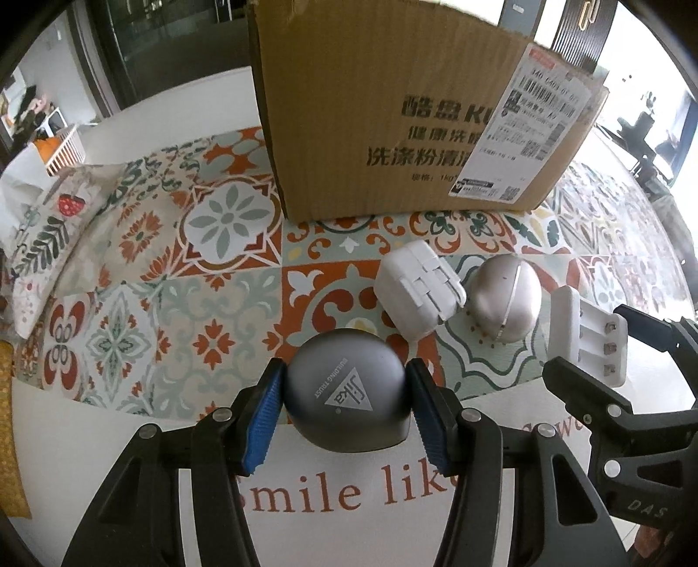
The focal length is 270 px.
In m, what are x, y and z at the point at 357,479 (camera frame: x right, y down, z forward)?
(0.007, 0.104, 0.126)

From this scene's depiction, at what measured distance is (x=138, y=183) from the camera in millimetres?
218

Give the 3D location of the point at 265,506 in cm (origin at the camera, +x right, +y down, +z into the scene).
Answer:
(-4.7, 12.3, 11.6)

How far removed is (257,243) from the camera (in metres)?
0.18

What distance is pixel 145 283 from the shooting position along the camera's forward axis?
0.555 ft

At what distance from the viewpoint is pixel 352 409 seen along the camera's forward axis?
97 mm

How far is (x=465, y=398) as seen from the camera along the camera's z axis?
0.15m

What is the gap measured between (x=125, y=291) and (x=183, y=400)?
4.28 inches

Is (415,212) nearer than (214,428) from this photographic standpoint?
No

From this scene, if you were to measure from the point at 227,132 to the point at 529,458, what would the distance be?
0.36 meters

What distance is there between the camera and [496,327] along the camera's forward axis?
5.74 inches

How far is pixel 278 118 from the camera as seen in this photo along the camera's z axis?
0.350 feet

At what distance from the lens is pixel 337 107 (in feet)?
0.35

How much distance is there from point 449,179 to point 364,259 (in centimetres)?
8.2

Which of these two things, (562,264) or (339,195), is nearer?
(339,195)

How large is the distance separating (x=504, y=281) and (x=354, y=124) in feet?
0.42

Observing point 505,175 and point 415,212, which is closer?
point 505,175

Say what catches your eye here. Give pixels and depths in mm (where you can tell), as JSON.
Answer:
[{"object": "floral pillow", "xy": [48, 227]}, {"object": "silver egg-shaped case", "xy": [506, 301], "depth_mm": 144}, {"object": "white plug adapter", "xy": [417, 290], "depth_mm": 124}, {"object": "dark grey rounded case", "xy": [349, 388], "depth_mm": 100}, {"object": "patterned mat", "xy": [218, 262], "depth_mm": 178}, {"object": "cardboard box", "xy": [393, 109], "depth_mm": 109}]
